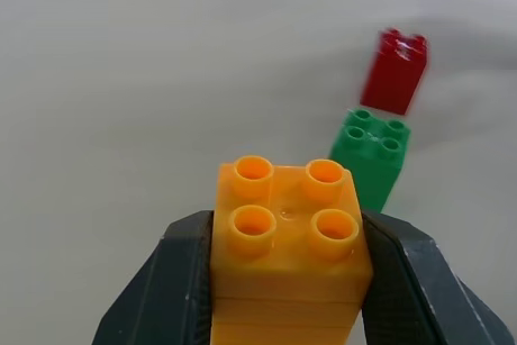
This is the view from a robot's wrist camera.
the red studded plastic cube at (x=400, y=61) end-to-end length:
45mm
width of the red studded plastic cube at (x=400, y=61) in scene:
29mm
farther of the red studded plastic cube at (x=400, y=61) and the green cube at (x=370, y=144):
The red studded plastic cube
